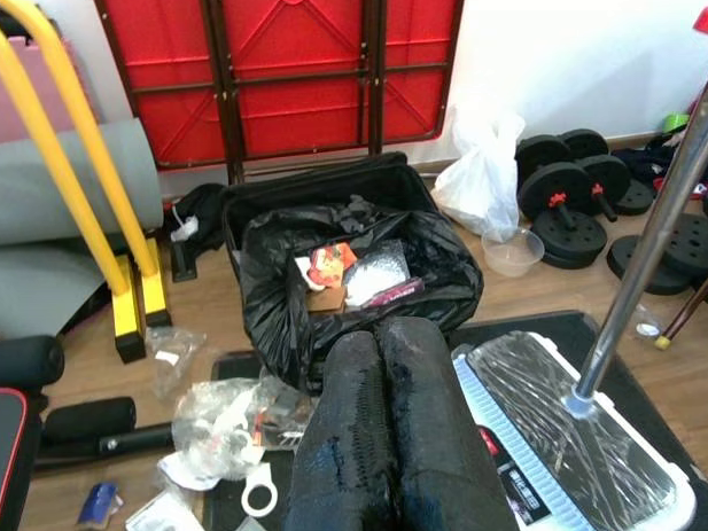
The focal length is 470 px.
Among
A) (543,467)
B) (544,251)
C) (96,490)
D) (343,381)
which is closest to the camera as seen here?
(343,381)

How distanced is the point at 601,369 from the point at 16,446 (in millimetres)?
603

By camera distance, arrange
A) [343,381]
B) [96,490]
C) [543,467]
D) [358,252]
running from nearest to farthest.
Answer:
[343,381] → [543,467] → [96,490] → [358,252]

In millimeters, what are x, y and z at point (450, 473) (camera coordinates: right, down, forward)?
(14, 30, 66)

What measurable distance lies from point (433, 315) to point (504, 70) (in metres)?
0.89

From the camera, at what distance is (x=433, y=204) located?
1083mm

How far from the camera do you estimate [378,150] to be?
133.0 cm

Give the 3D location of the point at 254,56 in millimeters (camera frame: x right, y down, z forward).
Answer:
(-246, -521, 1150)

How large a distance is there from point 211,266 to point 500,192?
0.87m

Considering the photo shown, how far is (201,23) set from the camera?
1074 millimetres

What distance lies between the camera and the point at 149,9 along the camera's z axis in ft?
3.38

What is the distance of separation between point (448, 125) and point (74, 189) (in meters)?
1.07

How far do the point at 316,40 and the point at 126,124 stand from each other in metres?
0.51

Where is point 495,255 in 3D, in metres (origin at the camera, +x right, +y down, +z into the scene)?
(0.419, -0.031, 1.353)

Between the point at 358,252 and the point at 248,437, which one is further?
the point at 358,252

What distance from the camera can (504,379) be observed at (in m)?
0.57

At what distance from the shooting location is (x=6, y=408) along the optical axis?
0.46 metres

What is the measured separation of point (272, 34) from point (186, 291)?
69.4 cm

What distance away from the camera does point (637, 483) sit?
1.576 feet

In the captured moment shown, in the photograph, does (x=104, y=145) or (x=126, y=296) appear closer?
(x=104, y=145)

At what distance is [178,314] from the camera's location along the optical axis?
1.19 metres

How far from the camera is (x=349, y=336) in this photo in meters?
0.10

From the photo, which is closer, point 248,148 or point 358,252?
point 358,252
